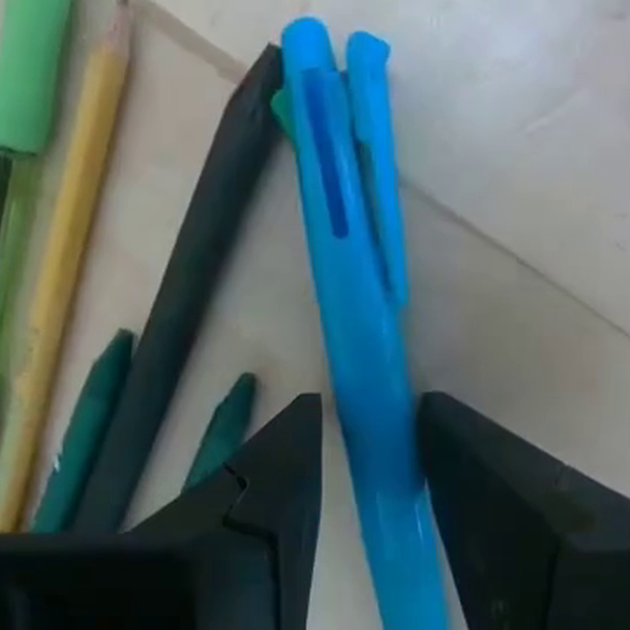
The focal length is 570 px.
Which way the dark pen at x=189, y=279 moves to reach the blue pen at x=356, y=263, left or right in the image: right.
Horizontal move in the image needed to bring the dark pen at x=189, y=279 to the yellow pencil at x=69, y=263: left.
